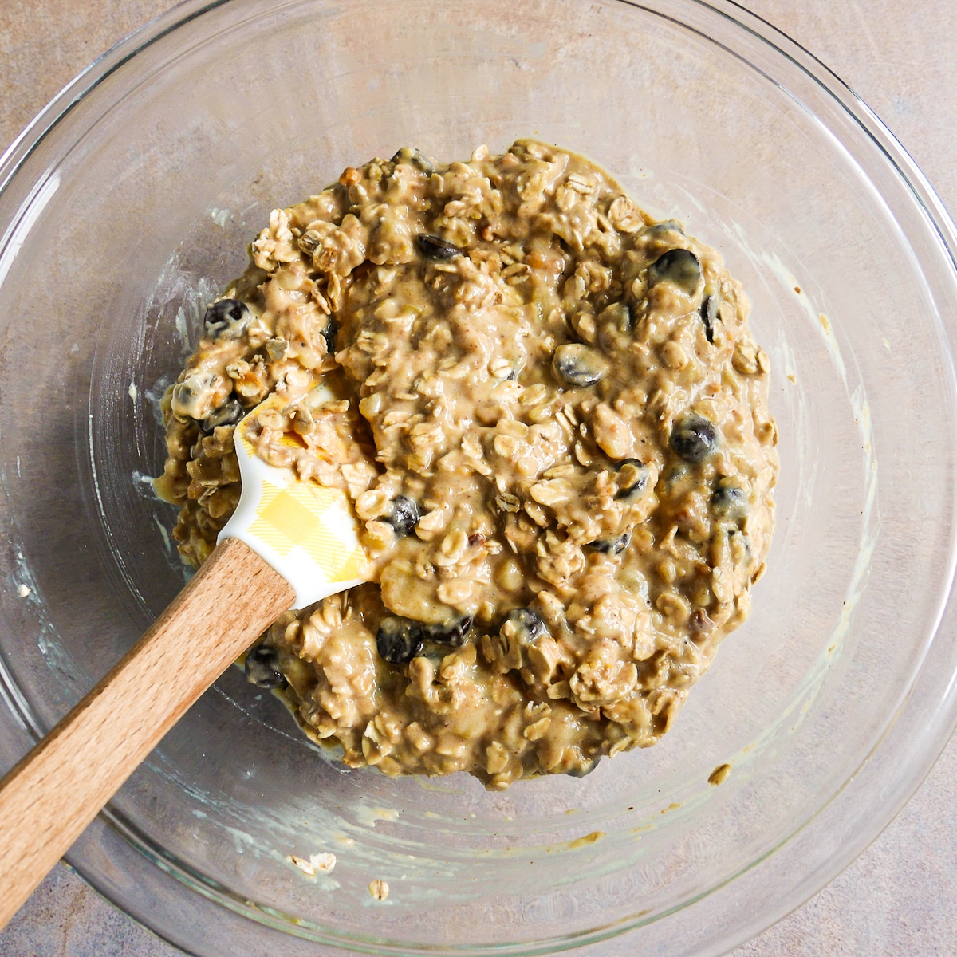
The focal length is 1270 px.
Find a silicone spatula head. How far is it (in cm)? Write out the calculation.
Position in the image: (296, 521)
Edge pixels: (234, 434), (341, 590)
Apparent span = sqrt((341 - 234)^2 + (590 - 434)^2) = 189 px
Real span ≈ 4.8 cm
Distance from the camera = focal length * real span / apparent span = 1270 * 4.8 / 189 = 32.3 cm
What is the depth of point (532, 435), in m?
0.326
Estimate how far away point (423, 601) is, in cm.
32.7
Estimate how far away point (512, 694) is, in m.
0.333
